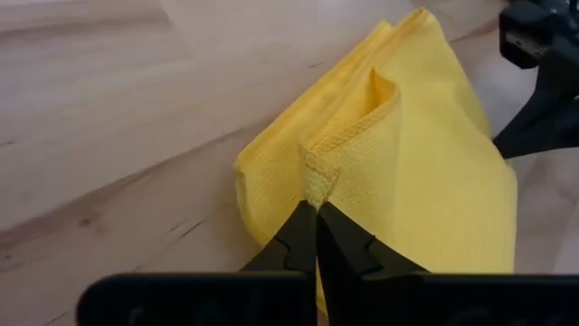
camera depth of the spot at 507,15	0.25m
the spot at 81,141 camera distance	0.12m
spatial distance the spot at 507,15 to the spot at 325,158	0.24m
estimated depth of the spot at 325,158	0.13m
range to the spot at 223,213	0.13m
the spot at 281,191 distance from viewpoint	0.13m
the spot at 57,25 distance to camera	0.13m
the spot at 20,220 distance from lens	0.10m
